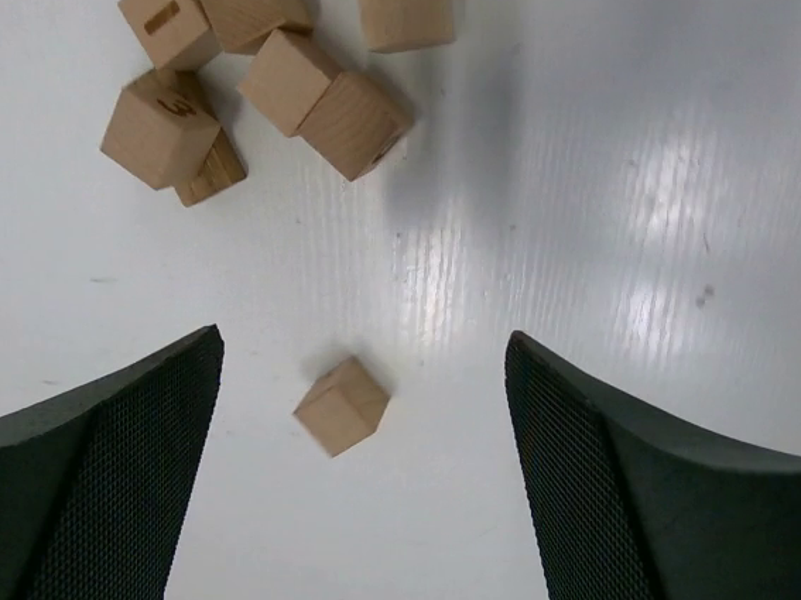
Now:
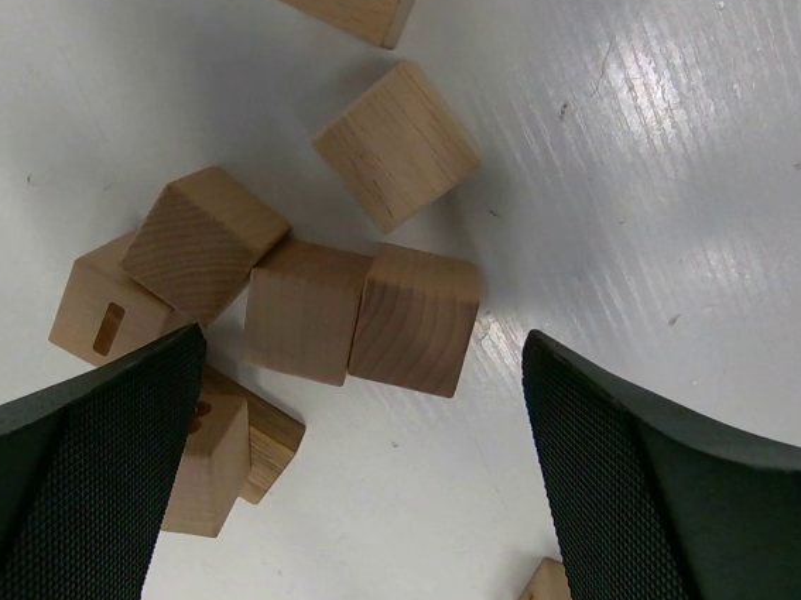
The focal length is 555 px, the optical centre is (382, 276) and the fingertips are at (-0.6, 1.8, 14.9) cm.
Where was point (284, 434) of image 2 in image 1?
[231, 168]
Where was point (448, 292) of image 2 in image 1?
[385, 108]
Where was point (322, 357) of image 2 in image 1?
[287, 111]
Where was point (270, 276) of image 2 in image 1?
[284, 39]
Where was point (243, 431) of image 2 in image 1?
[208, 142]
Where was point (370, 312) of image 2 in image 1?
[332, 96]
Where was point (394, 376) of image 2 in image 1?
[324, 148]
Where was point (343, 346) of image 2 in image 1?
[304, 110]
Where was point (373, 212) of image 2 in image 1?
[365, 29]
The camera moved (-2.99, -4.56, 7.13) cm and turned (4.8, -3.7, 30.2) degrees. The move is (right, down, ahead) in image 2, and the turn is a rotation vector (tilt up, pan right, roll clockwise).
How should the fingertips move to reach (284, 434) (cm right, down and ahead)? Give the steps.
Match in image 1: (231, 168)
Lens distortion: small
Without the rotation = (231, 168) rotated by (-4.8, 3.7, -30.2) degrees = (247, 294)
Shift in y = 294 − 434 = -140 px
Pixels from centre = 294 − 276 = 18 px
Depth = (focal length × move down − pixels from centre × move ahead) / shift = (555 × (-4.56) − 18 × 7.13) / (-140) = (-2530.8 − 128.34) / (-140) = -2659.14 / (-140) = 19.0 cm
Right of the camera = (x − centre x) × depth / focal length = (284 − 382) × 19.0 / 555 = -3.4 cm
Down from the camera = (y − centre y) × depth / focal length = (434 − 276) × 19.0 / 555 = 5.4 cm
From the fingertips = (right, down, depth) − fingertips = (-3.4, 5.4, 19.0) − (-0.6, 1.8, 14.9) = (-2.8, 3.6, 4.1) cm
Between the fingers? no
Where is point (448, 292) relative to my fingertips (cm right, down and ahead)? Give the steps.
Match in image 1: (385, 108)
Lens distortion: small
Without the rotation = (385, 108) rotated by (-4.8, 3.7, -30.2) degrees = (348, 167)
Shift in y = 167 − 292 = -125 px
Pixels from centre = 167 − 276 = -109 px
Depth = (focal length × move down − pixels from centre × move ahead) / shift = (555 × (-4.56) − (-109) × 7.13) / (-125) = (-2530.8 − (-777.17)) / (-125) = -1753.63 / (-125) = 14.0 cm
Right of the camera = (x − centre x) × depth / focal length = (448 − 382) × 14.0 / 555 = 1.7 cm
Down from the camera = (y − centre y) × depth / focal length = (292 − 276) × 14.0 / 555 = 0.4 cm
From the fingertips = (right, down, depth) − fingertips = (1.7, 0.4, 14.0) − (-0.6, 1.8, 14.9) = (2.3, -1.4, -0.9) cm
Between the fingers? maybe
